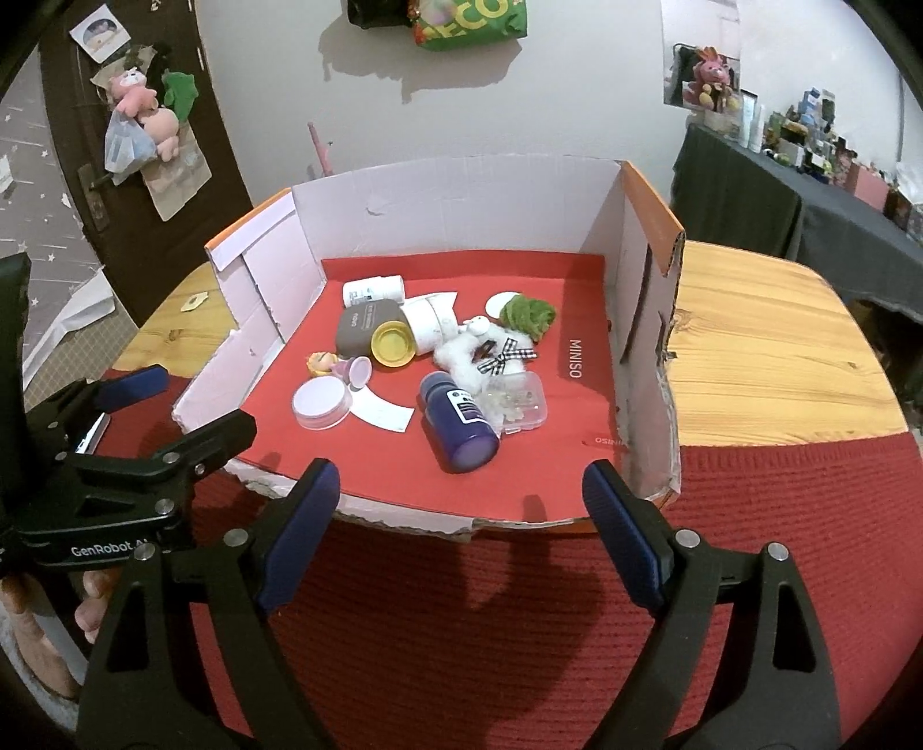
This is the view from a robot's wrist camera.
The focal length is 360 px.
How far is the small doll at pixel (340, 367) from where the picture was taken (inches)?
9.1 inches.
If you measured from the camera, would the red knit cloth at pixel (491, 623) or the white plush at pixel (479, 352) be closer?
The red knit cloth.
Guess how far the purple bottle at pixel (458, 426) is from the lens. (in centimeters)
17.0 centimeters.
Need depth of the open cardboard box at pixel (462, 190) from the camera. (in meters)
0.249 meters.
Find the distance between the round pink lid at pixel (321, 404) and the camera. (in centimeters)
20.9 centimeters.
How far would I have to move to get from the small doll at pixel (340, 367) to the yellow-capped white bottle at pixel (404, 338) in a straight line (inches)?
1.9 inches.
